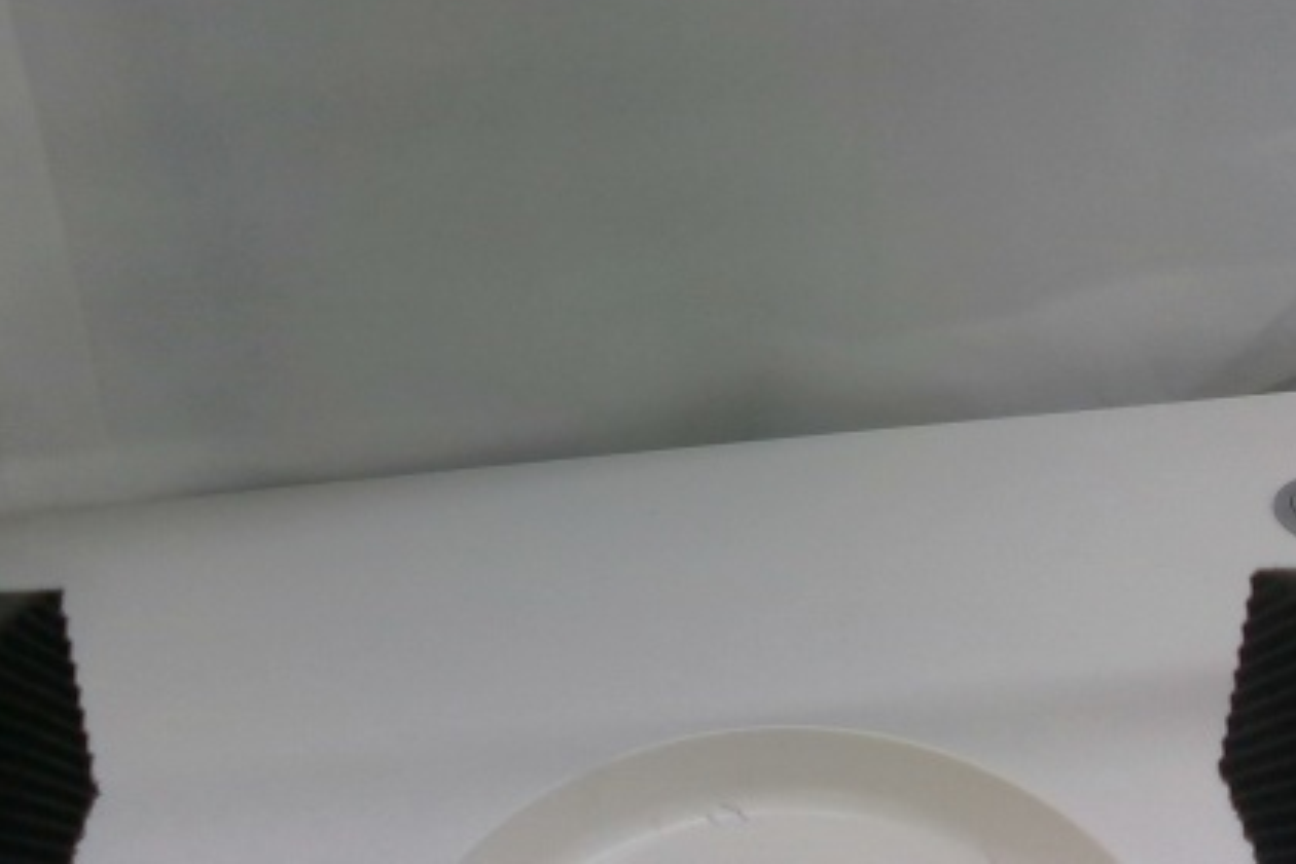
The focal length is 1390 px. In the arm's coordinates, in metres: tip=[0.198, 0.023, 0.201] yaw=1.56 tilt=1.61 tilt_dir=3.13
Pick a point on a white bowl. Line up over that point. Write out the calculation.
White bowl: at (766, 813)
Where the gripper would land: below the image
Error right in the image ≈ 0.014 m
Error up in the image ≈ 0.225 m
Image right, in the arm's axes = (cos(yaw), sin(yaw)) = (cos(1.56), sin(1.56)) = (0.011, 1.000)
Image up, in the arm's axes = (-sin(yaw), cos(yaw)) = (-1.000, 0.011)
Move = error right · image right + error up · image up = 0.014 · (0.011, 1.000) + 0.225 · (-1.000, 0.011) = (-0.225, 0.016) m
New position = tip + move = (0.198, 0.023) + (-0.225, 0.016) = (-0.027, 0.039) m
Distance to move = √((-0.225)² + 0.016²) = 0.226 m
Lined up to begin with (within 0.02 m)? 0.226 ≥ 0.02, so no
